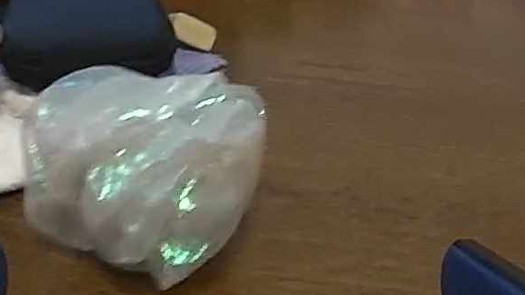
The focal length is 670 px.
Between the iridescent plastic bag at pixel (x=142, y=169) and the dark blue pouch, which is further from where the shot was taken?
The dark blue pouch
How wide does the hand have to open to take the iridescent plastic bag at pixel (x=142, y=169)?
6.2cm
